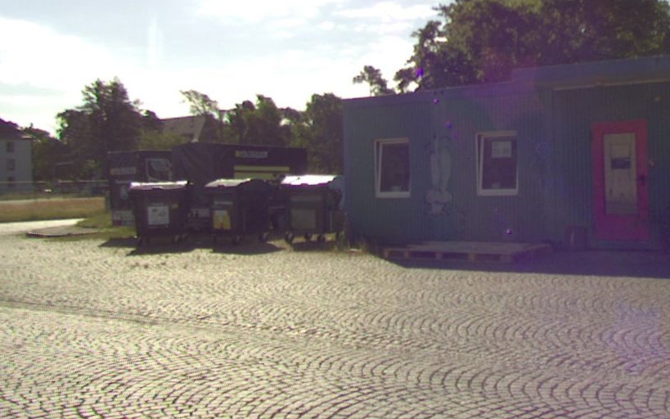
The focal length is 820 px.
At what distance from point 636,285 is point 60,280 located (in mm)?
9318

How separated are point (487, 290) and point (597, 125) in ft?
16.5

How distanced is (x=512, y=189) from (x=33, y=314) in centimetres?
807

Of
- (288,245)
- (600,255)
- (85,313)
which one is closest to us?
(85,313)

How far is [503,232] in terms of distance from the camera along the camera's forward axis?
14.8m

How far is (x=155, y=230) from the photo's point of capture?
1982cm

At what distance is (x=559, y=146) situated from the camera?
1396cm

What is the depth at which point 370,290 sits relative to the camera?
10661 millimetres

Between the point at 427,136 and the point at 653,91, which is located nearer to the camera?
the point at 653,91

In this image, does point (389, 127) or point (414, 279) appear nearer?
point (414, 279)

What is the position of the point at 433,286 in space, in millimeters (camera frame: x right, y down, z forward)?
(1304, 985, 10623)

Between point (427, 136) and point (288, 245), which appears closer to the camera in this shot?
point (427, 136)

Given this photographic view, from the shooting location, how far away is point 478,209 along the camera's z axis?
1513cm

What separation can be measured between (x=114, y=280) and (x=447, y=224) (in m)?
5.93

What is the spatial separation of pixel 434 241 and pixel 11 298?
684 cm

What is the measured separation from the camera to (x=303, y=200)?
18.2m

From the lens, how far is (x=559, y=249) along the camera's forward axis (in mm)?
13993

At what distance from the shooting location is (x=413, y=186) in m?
16.1

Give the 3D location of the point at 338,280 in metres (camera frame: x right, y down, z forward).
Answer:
(0.08, 0.97, 11.71)

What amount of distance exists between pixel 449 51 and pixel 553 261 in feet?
101

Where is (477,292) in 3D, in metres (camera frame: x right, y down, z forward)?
(1.73, 0.98, 9.76)

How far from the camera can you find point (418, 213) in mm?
16037

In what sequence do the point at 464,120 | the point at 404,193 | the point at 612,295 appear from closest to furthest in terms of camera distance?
the point at 612,295 → the point at 464,120 → the point at 404,193
